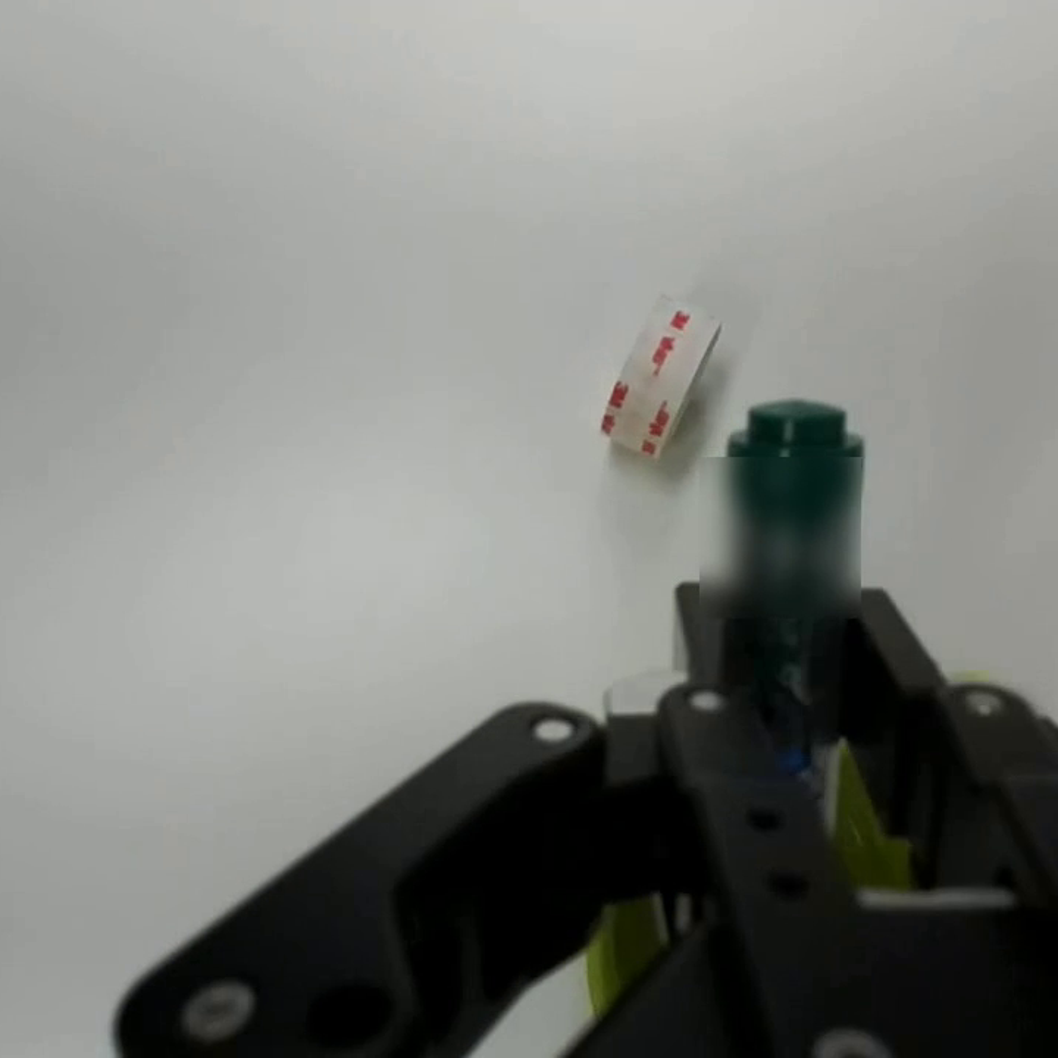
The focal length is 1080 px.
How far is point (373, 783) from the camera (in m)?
0.311
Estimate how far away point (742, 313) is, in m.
0.336
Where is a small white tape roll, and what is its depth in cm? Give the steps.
Location: (678, 340)
Edges: (626, 447), (691, 305)
Apparent size = sqrt((691 - 626)^2 + (447 - 305)^2) = 156 px
Real size: about 4.3 cm
Depth = focal length * real size / apparent size = 1080 * 4.3 / 156 = 29.8 cm
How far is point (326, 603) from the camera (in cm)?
31.9
